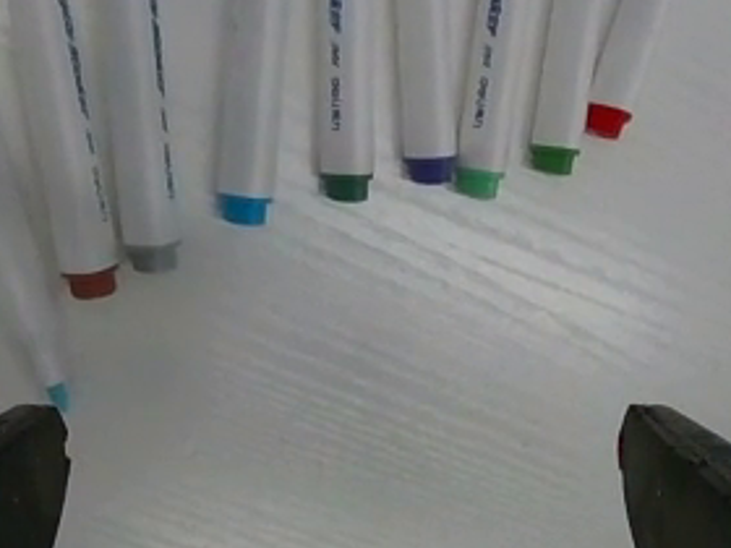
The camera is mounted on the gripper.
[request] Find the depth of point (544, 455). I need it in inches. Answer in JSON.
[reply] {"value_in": 11.1}
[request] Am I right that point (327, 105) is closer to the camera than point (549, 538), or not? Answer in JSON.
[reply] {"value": true}
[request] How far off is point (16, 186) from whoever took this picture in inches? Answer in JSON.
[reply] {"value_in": 8.8}
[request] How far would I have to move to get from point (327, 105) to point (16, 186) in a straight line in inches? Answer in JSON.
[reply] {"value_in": 2.8}
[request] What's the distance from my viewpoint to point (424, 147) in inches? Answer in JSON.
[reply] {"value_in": 9.8}
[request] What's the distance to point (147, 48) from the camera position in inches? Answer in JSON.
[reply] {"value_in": 8.8}
